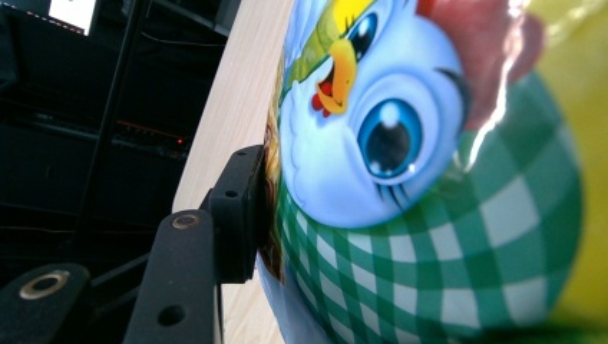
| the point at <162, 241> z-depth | 7.0 cm. |
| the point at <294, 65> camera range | 7.7 cm. |
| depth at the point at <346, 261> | 6.5 cm. |
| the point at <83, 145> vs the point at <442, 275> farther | The point at <83, 145>. |
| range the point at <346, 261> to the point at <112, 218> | 163.2 cm. |
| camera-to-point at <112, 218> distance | 142.0 cm. |
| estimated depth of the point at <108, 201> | 142.1 cm. |
